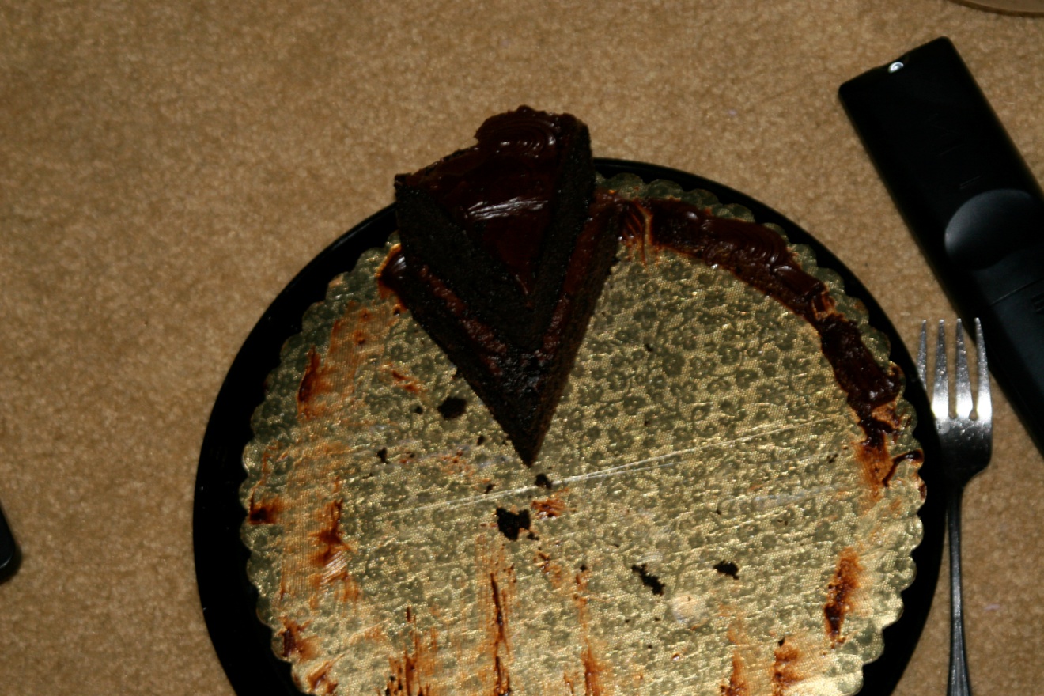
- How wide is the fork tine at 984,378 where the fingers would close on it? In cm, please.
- 0.4 cm
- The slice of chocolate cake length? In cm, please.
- 12.1 cm
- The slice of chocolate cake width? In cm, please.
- 7.9 cm
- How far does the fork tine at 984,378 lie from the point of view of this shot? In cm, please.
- 51.0 cm
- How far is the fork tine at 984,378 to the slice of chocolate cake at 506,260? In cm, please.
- 18.3 cm
